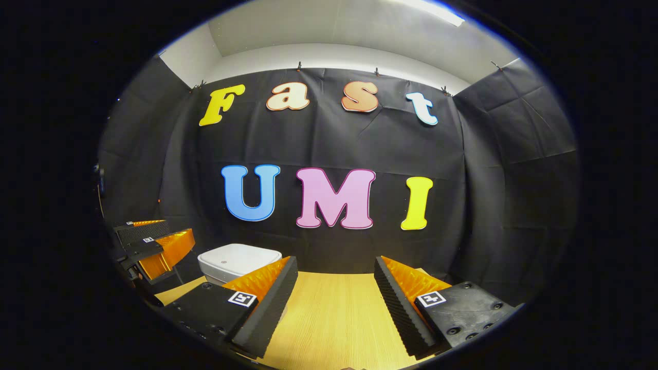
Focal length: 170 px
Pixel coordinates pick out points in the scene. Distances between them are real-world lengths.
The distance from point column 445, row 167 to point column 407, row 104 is 48 cm.
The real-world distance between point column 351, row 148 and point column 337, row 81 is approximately 50 cm.
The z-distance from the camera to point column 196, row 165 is 72 cm.
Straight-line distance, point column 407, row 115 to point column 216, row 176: 113 cm.
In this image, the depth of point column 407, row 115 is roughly 77 cm.
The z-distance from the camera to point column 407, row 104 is 78 cm.
